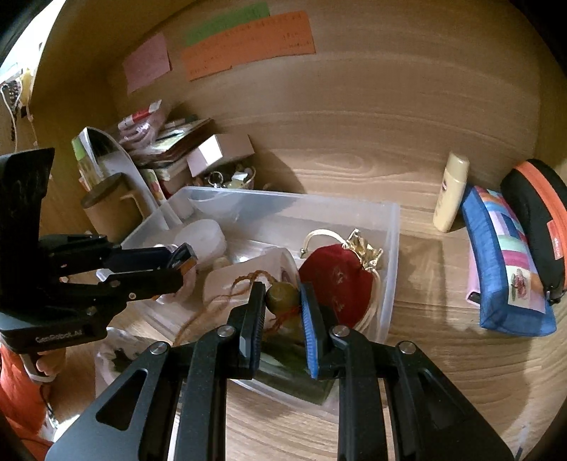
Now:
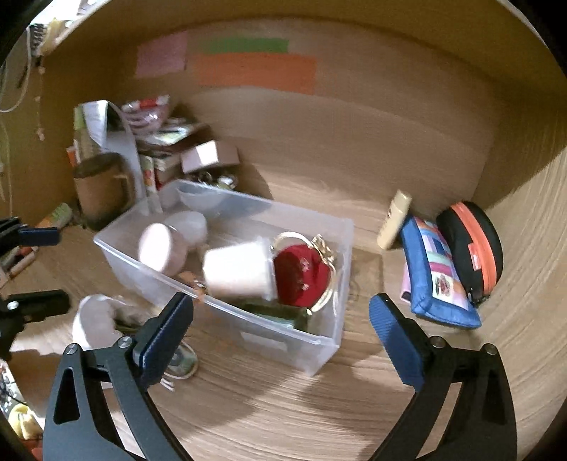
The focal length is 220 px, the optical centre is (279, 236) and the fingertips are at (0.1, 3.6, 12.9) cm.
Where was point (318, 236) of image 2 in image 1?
[355, 232]
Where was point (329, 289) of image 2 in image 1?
[372, 305]
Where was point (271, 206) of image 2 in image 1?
[296, 200]
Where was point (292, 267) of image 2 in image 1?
[325, 279]
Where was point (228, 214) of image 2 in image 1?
[248, 215]
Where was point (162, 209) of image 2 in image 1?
[180, 220]
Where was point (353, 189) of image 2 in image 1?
[393, 159]
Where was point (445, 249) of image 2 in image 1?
[518, 228]
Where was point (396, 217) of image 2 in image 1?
[453, 189]
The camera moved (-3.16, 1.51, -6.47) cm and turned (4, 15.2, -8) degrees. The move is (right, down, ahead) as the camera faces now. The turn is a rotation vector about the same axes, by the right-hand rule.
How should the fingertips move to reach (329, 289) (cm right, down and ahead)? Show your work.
In image 1: (372, 305)
Lens distortion: too large to triangulate
Estimated depth ≈ 21.9 cm
Right of the camera ≈ 5.1 cm
Down from the camera ≈ 5.4 cm
From the fingertips = (right, down, depth) - fingertips = (5.1, 5.4, 21.9) - (0.1, 3.6, 12.9) = (5.0, 1.8, 9.0) cm
Between the fingers? no
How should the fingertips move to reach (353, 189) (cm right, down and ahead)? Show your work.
In image 1: (393, 159)
Lens distortion: too large to triangulate
Estimated depth ≈ 34.3 cm
Right of the camera ≈ 12.1 cm
Down from the camera ≈ -7.7 cm
From the fingertips = (right, down, depth) - fingertips = (12.1, -7.7, 34.3) - (0.1, 3.6, 12.9) = (12.0, -11.3, 21.4) cm
Between the fingers? no
